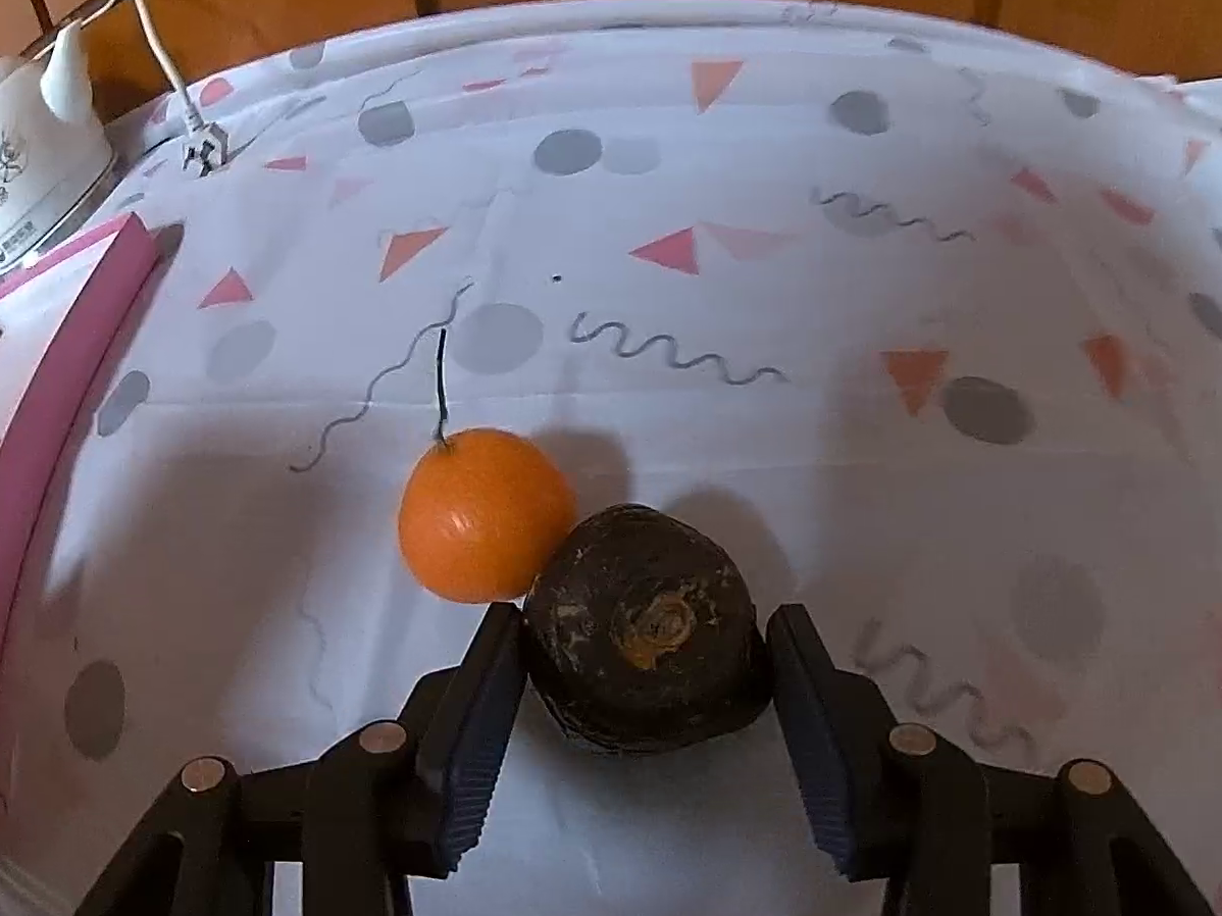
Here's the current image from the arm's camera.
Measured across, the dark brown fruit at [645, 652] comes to 4.4cm.
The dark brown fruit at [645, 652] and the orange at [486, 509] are 4.4cm apart.
